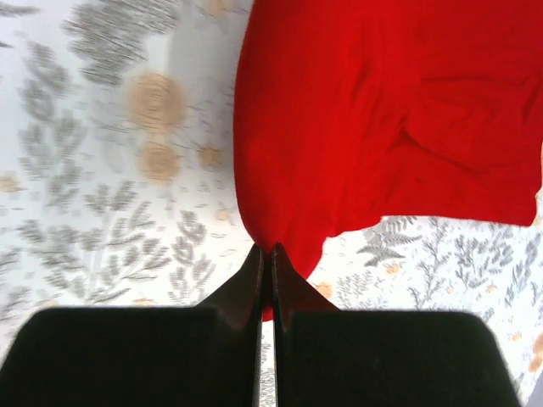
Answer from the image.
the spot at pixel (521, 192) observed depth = 0.35 meters
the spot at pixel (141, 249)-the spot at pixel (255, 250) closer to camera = the spot at pixel (255, 250)
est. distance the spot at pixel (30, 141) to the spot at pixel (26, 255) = 0.08 meters
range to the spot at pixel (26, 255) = 0.24 meters
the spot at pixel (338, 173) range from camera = 0.27 meters
